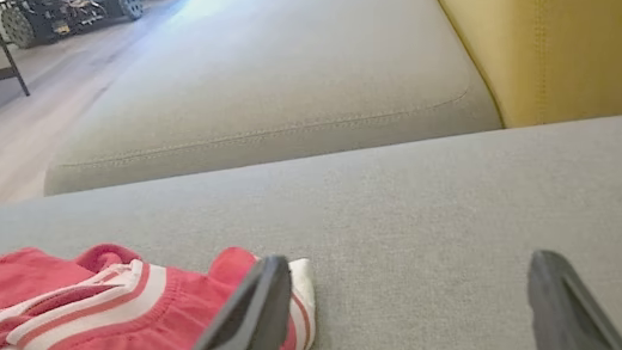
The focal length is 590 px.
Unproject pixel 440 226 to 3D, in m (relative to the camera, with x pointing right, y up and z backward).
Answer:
(0.080, -0.031, -0.355)

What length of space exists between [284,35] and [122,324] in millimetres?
749

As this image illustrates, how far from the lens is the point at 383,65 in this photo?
0.749m

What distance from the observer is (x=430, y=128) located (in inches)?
26.55

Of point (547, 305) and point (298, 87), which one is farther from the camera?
point (298, 87)

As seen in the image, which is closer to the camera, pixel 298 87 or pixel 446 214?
pixel 446 214

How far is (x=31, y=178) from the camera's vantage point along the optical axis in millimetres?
1676

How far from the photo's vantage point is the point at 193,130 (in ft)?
2.368

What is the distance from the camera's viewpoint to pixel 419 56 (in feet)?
2.542

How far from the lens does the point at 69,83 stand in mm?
2517

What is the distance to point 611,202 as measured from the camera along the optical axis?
1.113 ft

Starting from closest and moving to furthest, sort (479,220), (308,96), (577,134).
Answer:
1. (479,220)
2. (577,134)
3. (308,96)

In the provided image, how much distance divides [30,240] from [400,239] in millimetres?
284

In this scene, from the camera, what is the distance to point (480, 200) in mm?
373

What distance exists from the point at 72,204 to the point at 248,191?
0.164m

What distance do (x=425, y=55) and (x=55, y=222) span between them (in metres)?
0.489

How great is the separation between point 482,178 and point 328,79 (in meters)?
0.374

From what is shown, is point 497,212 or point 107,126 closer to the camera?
point 497,212

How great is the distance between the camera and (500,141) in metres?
0.464

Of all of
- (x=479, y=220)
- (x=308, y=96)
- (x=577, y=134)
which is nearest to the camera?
(x=479, y=220)

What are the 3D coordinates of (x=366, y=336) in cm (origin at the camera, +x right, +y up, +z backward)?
(2.7, -8.0, -28.5)

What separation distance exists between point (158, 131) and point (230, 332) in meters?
0.670

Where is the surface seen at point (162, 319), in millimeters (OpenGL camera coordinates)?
(-62, -62, -257)
